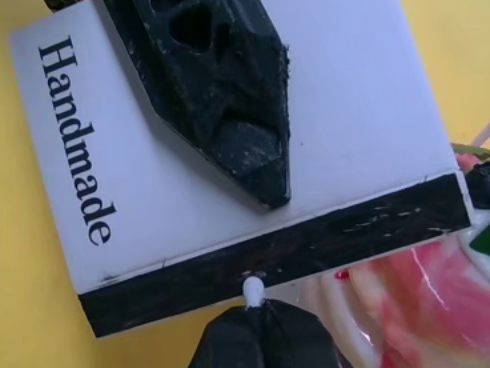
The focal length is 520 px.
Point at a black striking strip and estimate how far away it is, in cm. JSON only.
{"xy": [424, 211], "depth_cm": 9.7}
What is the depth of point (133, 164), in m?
0.106
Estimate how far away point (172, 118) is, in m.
0.101
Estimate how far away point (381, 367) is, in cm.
16.5
